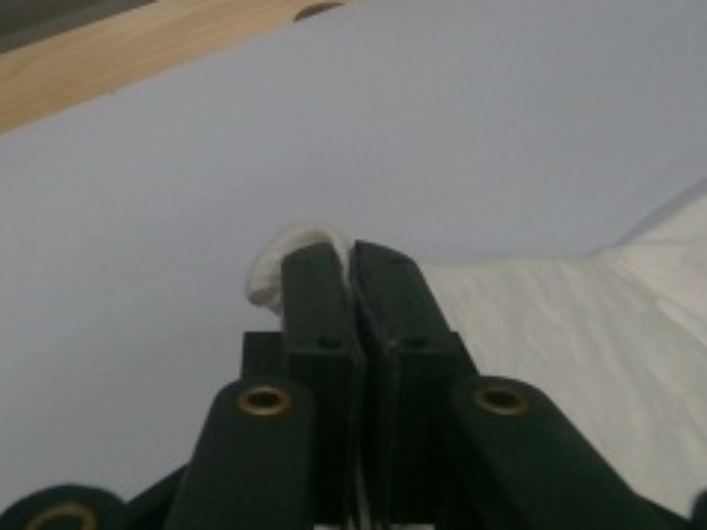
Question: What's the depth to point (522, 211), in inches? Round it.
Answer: Around 10 inches.

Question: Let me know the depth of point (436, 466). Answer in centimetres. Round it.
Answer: 8 centimetres.

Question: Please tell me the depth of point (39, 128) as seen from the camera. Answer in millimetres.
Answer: I'd say 272 millimetres.

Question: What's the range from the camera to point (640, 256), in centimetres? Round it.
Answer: Roughly 25 centimetres.

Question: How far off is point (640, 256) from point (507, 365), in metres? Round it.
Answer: Looks like 0.07 metres.

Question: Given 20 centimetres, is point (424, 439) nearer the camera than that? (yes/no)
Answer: yes

